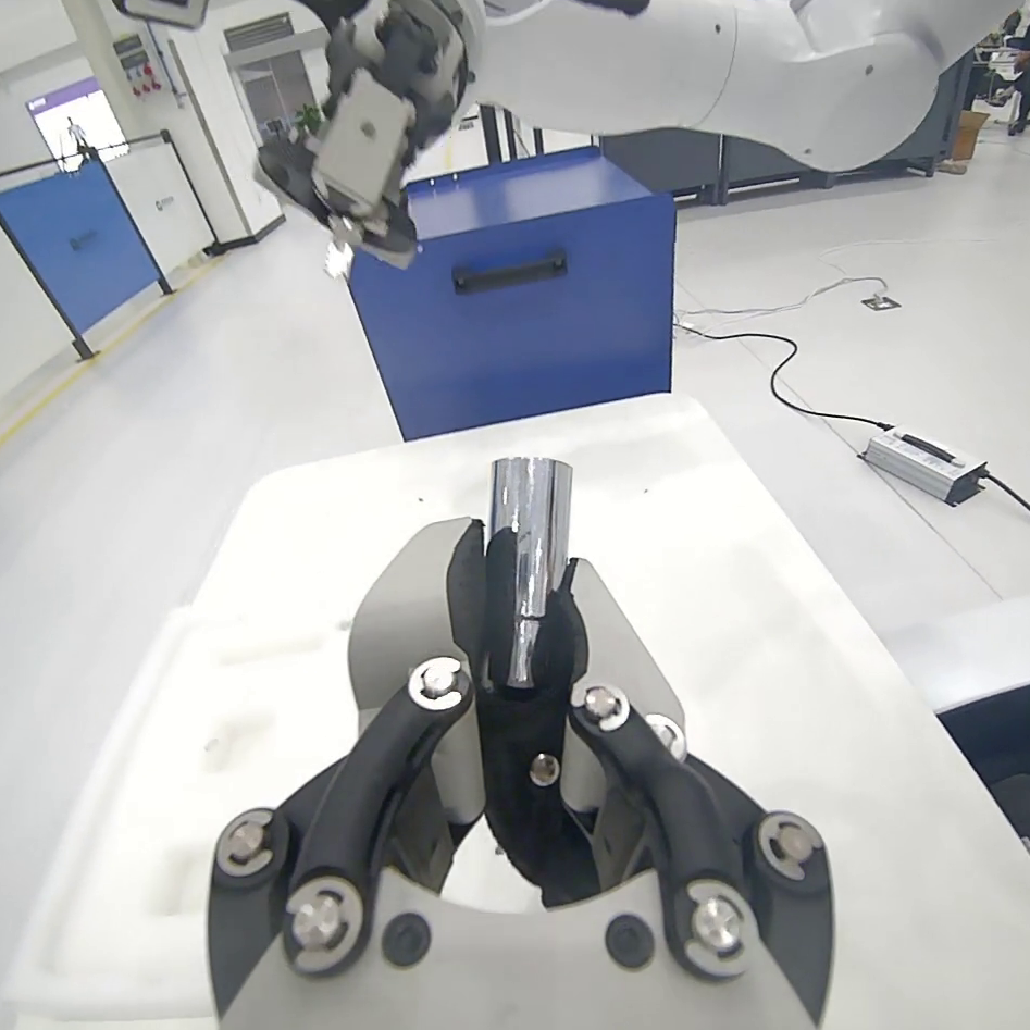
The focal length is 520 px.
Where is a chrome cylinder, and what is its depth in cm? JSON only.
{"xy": [529, 503], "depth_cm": 11.6}
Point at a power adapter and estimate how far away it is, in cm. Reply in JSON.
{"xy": [950, 474], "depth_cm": 125.5}
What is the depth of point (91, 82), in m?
3.787
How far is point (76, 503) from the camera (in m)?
2.023
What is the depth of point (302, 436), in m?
2.074
